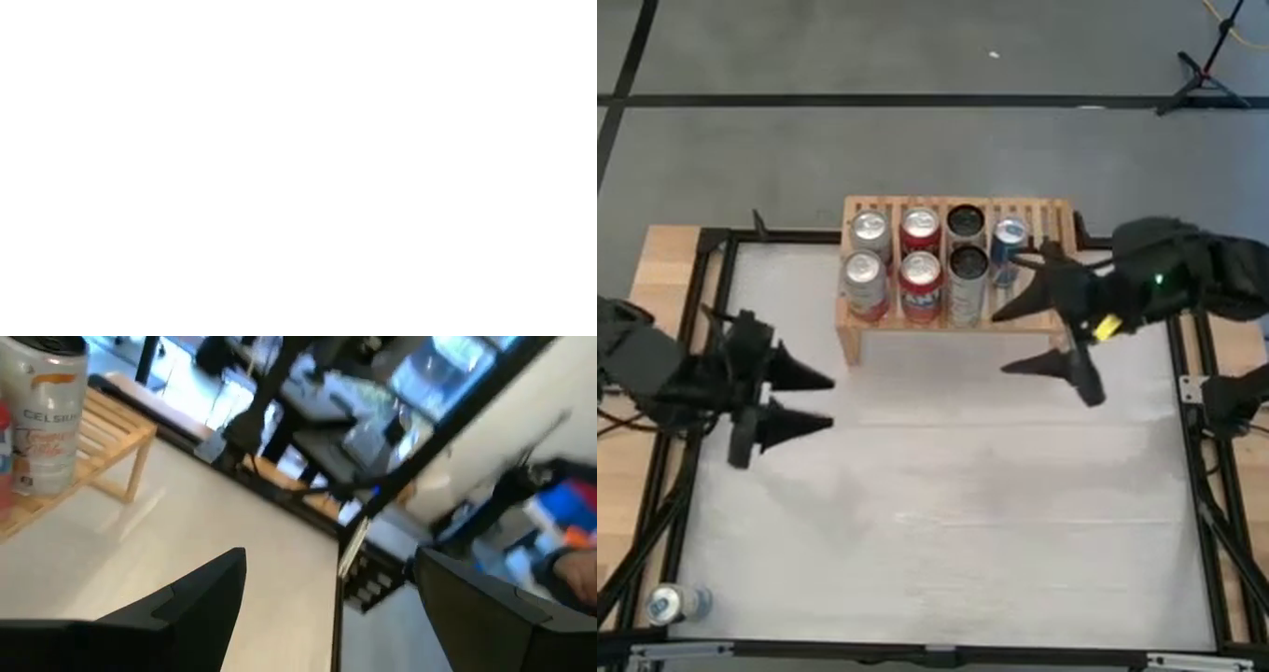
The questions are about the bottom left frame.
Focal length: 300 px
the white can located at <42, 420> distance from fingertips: 278 mm
